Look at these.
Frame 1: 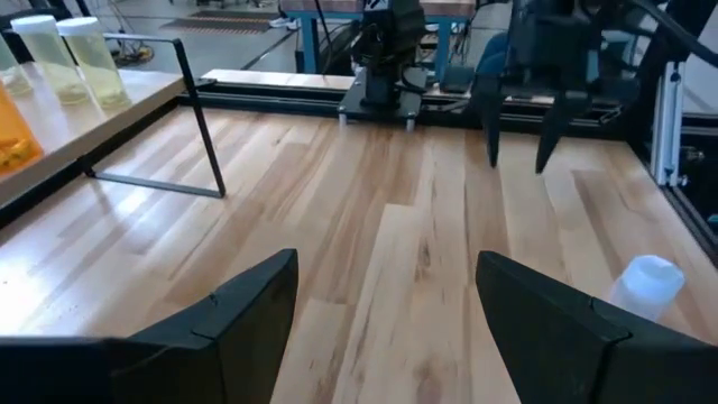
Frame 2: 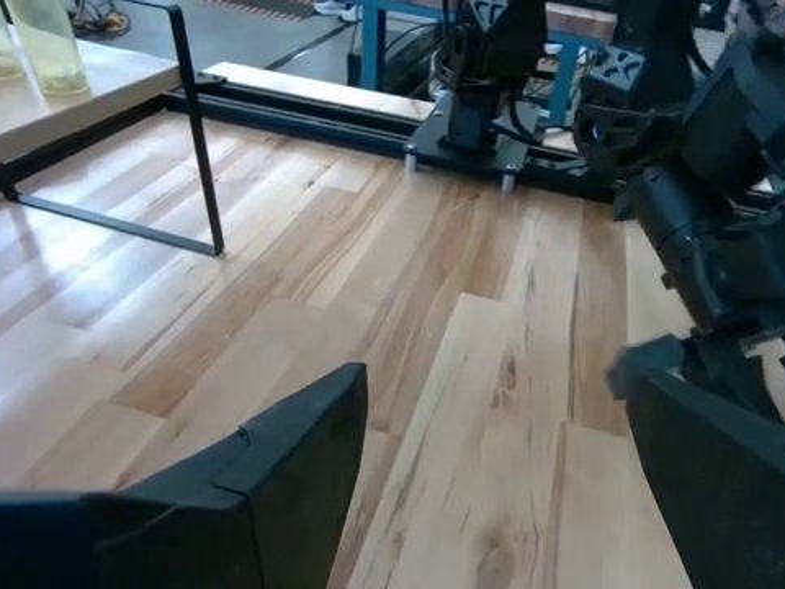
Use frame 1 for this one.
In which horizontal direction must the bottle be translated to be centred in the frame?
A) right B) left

B)

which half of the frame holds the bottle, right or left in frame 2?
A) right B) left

B)

